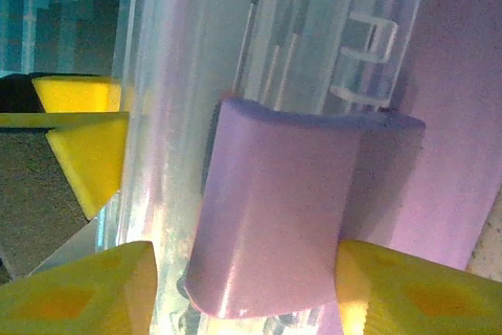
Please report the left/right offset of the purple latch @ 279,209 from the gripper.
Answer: Right 0.7cm.
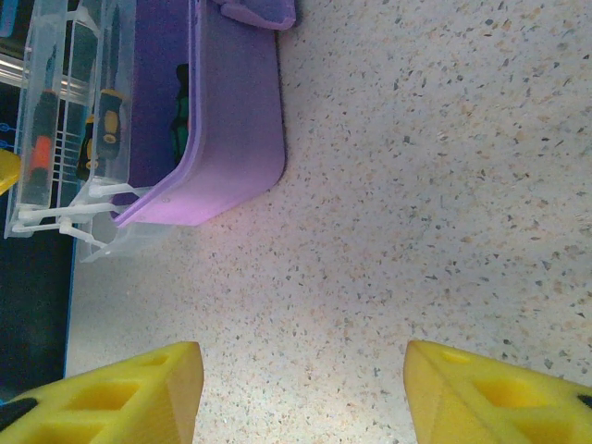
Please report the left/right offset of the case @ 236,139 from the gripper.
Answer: Left 3.8cm.
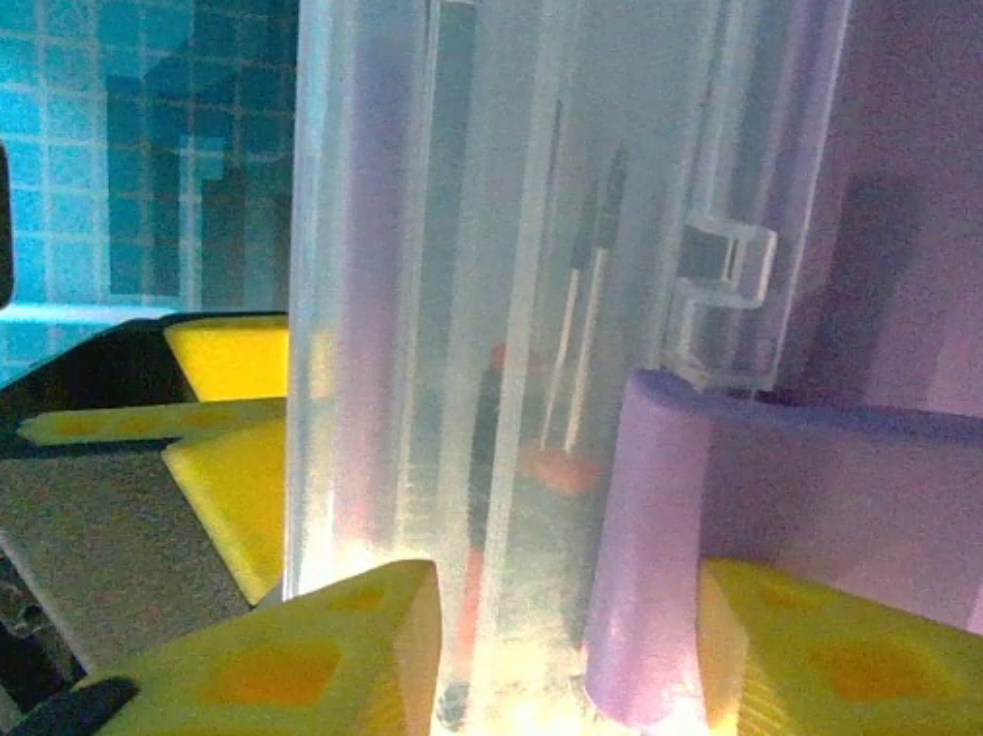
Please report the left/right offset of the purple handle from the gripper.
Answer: Right 3.0cm.
